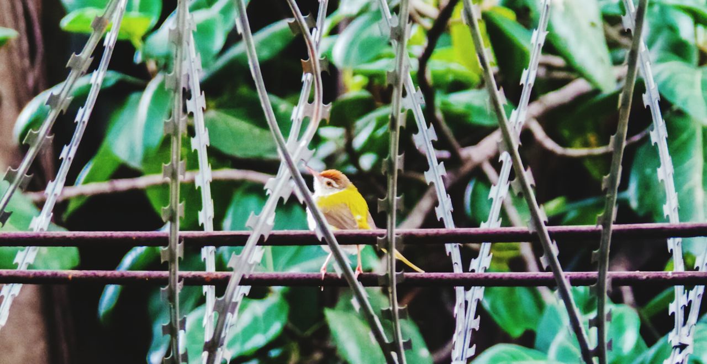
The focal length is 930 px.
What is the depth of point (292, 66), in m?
0.987
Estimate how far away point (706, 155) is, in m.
0.792
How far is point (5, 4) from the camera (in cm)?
99.0
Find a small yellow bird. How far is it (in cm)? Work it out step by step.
Position in the image: (342, 210)
Edges: (307, 166), (418, 271)
Size in pixels = √((418 - 307)² + (271 - 166)²) = 153 px
Physical size ≈ 11.9 cm
Depth = focal length · physical size / size in pixels = 930 · 11.9 / 153 = 72.3 cm
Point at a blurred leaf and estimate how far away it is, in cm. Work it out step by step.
Position in the image: (77, 93)
Edges: (15, 123), (126, 75)
Size in pixels = √((126 - 15)² + (123 - 75)²) = 121 px
Physical size ≈ 11.1 cm
Depth = focal length · physical size / size in pixels = 930 · 11.1 / 121 = 85.3 cm
